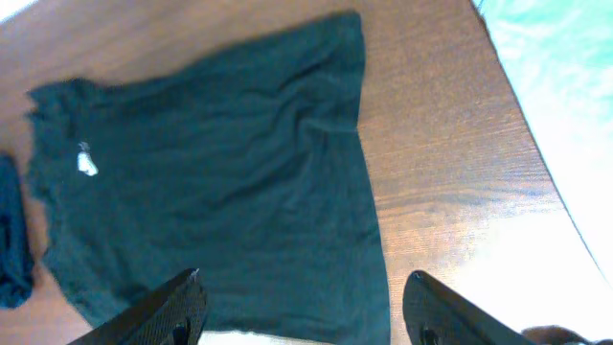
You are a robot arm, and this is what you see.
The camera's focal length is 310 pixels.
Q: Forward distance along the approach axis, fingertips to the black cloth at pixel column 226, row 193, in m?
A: 0.276m more.
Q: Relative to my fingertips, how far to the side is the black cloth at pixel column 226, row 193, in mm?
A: For the black cloth at pixel column 226, row 193: 100mm left.
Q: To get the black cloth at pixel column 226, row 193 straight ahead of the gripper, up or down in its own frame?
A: Shift down.
